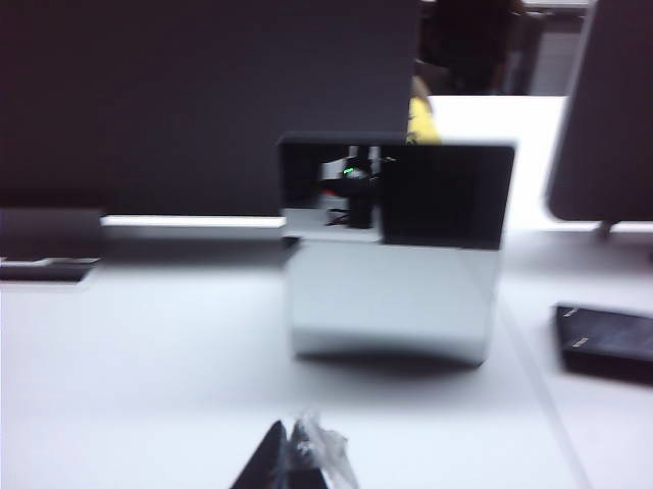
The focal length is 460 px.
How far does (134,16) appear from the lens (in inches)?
21.16

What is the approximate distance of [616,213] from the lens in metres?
0.654

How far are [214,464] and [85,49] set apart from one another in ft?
1.625

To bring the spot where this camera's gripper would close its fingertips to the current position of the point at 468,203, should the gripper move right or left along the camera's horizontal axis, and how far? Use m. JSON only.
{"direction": "right", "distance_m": 0.122}

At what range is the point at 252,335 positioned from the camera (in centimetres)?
51.0

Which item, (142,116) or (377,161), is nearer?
(377,161)

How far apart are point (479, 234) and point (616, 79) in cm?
32.6

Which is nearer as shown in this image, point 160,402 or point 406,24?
point 160,402

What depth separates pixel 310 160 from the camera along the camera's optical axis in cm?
37.9

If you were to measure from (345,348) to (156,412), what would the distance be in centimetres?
18.4

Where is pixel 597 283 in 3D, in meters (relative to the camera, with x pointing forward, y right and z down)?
(0.588, 0.334, 0.051)

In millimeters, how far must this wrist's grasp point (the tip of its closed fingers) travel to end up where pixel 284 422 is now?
343

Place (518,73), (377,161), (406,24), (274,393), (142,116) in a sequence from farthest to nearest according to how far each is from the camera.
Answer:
(518,73) > (142,116) > (406,24) > (274,393) > (377,161)

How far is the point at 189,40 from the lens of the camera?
21.52 inches

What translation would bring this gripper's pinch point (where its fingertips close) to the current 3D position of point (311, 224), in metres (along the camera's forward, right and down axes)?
(0.308, -0.009, -0.053)

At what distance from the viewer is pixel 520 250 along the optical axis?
0.656 metres

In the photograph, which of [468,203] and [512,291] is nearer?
[468,203]

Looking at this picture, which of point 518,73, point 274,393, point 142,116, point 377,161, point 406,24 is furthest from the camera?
point 518,73

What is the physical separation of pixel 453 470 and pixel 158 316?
0.354 m

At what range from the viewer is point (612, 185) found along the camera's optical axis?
632 mm

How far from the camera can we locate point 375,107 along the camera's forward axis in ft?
1.878

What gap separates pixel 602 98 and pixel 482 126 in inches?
21.36

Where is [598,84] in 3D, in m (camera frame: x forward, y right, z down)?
(0.560, 0.320, -0.191)

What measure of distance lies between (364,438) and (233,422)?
0.117 meters

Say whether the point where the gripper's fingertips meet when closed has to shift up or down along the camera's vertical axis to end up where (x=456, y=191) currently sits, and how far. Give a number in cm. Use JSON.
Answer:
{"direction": "up", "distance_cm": 8.0}

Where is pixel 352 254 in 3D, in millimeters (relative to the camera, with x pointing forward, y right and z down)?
(417, 18, 10)

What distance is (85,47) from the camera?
56.0cm
